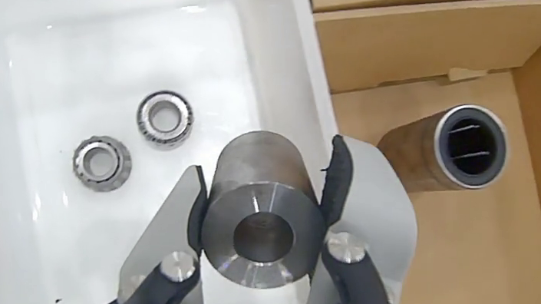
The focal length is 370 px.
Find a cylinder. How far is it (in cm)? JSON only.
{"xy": [430, 162], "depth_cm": 21.5}
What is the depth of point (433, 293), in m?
0.273
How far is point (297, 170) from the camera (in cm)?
11.7
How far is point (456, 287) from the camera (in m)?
0.275
